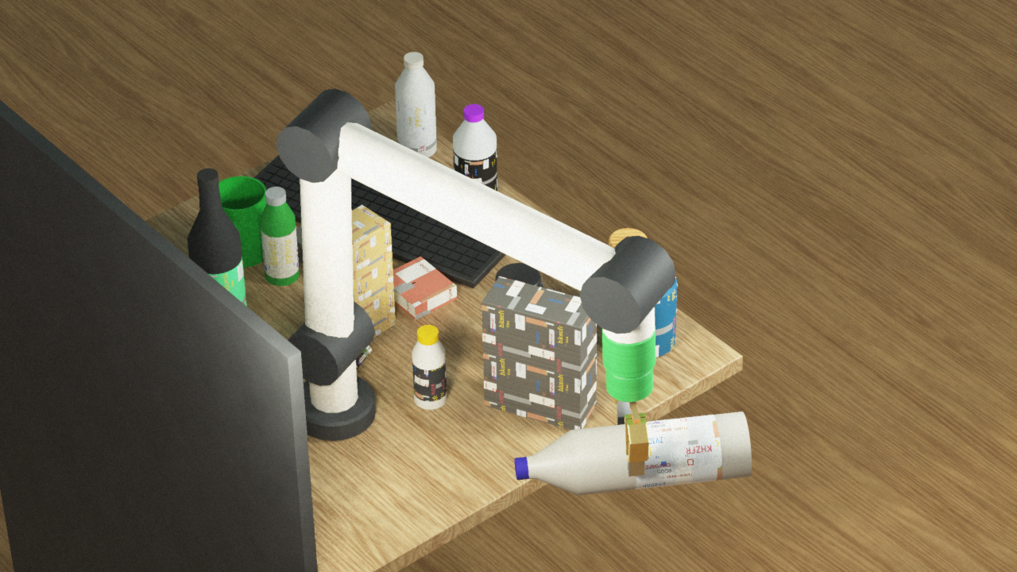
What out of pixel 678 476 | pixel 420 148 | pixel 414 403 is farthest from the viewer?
pixel 420 148

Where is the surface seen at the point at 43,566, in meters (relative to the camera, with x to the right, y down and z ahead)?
(-0.735, 0.444, 4.737)

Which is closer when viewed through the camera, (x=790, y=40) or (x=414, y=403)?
(x=414, y=403)

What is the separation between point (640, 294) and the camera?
3778 mm

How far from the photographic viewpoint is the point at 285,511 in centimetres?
389.7

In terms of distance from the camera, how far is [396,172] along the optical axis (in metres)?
3.89

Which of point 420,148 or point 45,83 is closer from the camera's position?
point 420,148

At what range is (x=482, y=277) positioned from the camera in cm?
451.1

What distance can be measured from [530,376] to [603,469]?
29.6cm

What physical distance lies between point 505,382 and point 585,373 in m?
0.12

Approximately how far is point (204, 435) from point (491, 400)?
0.48 meters

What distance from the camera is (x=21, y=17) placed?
6.32m

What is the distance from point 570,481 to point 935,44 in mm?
2482

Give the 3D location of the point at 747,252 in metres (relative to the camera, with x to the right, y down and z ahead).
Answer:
(0.452, -0.064, 5.683)

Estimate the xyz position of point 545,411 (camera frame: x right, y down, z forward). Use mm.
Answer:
(52, 177, 4252)

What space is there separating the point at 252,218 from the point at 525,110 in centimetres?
162.5

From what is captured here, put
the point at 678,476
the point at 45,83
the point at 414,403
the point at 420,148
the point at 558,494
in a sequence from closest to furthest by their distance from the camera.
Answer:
1. the point at 678,476
2. the point at 414,403
3. the point at 420,148
4. the point at 558,494
5. the point at 45,83

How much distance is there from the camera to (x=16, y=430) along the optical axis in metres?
4.57

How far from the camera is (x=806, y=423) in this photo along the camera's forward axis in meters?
5.31

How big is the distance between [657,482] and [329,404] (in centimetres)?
51.9

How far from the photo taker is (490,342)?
421.3 cm

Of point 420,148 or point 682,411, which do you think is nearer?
point 420,148

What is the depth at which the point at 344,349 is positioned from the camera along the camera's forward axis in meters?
4.15
